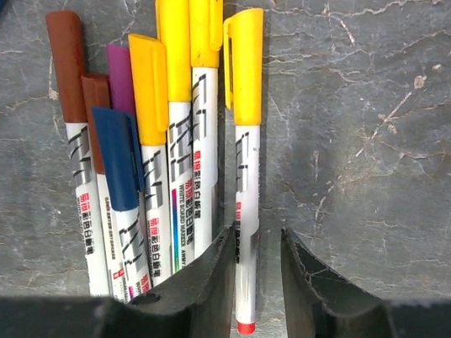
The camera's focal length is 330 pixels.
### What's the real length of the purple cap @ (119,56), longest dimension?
Roughly 1 in

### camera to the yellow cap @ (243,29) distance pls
Roughly 5 in

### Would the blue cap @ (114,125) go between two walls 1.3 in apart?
Yes

